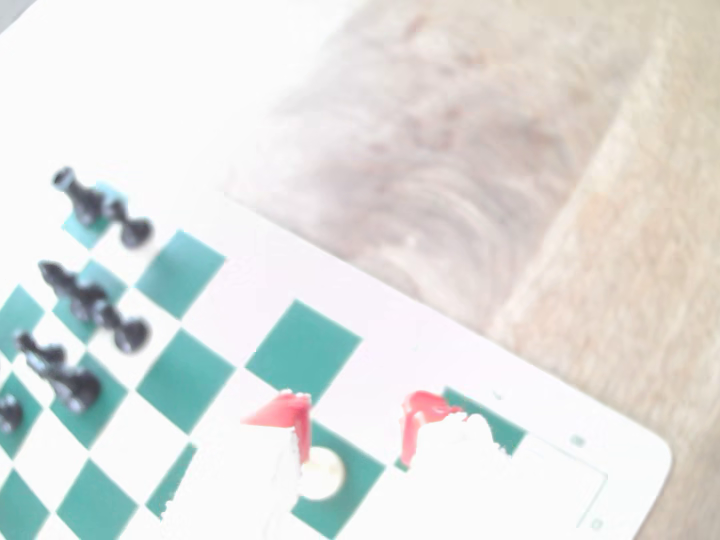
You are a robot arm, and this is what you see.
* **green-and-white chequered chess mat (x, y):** 302,348
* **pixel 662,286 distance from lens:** 22.5 cm.
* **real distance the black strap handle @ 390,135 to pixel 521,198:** No black strap handle in view.
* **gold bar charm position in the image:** Gold bar charm not found.
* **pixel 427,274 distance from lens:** 24.9 cm.
